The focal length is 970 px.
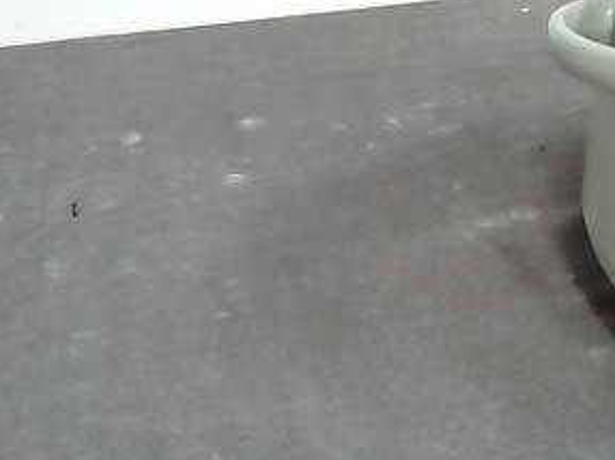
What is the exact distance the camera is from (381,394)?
333 mm

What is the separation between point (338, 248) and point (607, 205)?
0.135 m

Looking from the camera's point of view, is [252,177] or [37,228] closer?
[37,228]

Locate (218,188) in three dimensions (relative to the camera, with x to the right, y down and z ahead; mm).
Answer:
(-43, -20, 493)

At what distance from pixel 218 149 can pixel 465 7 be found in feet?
0.933

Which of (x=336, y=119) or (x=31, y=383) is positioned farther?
(x=336, y=119)

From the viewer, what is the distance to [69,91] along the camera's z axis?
2.074 feet

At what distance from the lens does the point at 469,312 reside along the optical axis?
1.222 feet

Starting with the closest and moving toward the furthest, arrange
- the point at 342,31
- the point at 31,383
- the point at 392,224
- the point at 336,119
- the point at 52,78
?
the point at 31,383 → the point at 392,224 → the point at 336,119 → the point at 52,78 → the point at 342,31

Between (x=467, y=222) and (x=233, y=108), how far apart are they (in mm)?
198

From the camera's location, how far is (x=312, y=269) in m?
0.413

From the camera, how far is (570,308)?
36.7 centimetres

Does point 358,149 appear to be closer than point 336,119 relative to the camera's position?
Yes

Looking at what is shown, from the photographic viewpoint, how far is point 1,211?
0.488m

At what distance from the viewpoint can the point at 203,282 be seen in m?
0.412

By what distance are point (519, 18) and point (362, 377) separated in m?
0.427

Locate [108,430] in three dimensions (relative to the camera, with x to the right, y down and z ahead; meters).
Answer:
(-0.066, 0.067, 0.331)

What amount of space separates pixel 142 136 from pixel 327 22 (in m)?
0.219

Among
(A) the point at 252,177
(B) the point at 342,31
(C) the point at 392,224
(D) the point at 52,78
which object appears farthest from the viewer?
(B) the point at 342,31

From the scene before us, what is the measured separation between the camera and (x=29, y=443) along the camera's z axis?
33.0 centimetres

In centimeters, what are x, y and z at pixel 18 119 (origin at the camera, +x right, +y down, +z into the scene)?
(-16.5, -6.2, 59.7)

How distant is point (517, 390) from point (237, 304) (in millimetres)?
122

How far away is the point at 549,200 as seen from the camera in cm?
44.7
